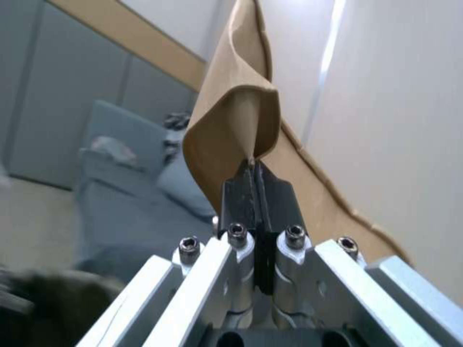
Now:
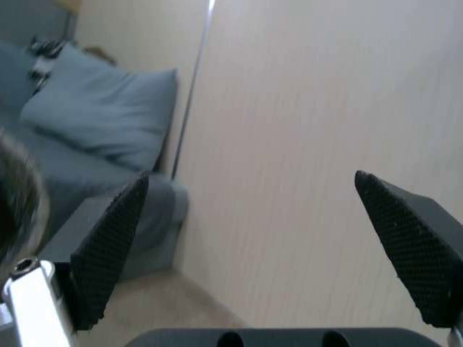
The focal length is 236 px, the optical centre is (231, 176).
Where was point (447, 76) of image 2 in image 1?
out of view
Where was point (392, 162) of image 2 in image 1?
[412, 194]
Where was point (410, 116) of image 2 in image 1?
[434, 147]
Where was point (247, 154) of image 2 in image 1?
hidden
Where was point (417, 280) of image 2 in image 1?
on the gripper
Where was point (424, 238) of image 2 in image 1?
on the gripper
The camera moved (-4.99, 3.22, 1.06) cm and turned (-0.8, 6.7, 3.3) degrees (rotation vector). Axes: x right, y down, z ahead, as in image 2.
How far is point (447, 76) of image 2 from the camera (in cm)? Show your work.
Match in image 1: out of view, so can't triangulate
Depth ≈ 60.8 cm
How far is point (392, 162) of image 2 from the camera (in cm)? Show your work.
Match in image 1: (412, 194)
Lens distortion: small
Without the rotation = (412, 194) rotated by (0.8, -6.7, -3.3) degrees = (372, 181)
Disparity in x = 372 − 392 = -20 px
Pixels from centre = 372 − 231 = 141 px
Depth = (focal length × move right − pixels from centre × move ahead) ÷ disparity = (236 × (-4.99) − 141 × 1.06) ÷ (-20) = (-1177.64 − 149.46) ÷ (-20) = -1327.1 ÷ (-20) = 66.4 cm
